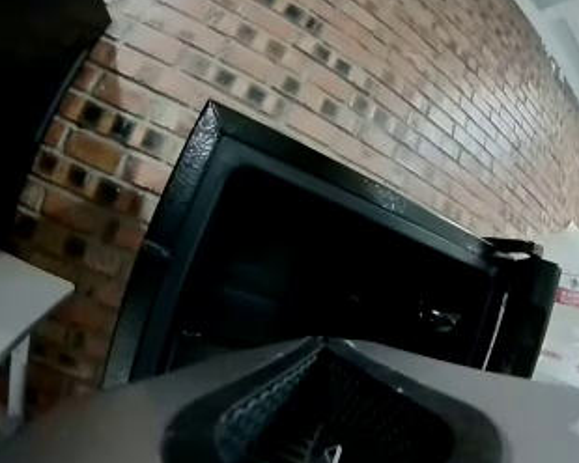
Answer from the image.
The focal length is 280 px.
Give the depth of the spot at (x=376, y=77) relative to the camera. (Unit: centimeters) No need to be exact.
65 cm
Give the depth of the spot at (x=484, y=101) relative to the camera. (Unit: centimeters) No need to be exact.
81 cm
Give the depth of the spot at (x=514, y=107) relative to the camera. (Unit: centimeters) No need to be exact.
88 cm
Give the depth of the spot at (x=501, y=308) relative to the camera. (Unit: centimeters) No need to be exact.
28 cm
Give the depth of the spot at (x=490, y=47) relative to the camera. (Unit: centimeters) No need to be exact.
81 cm
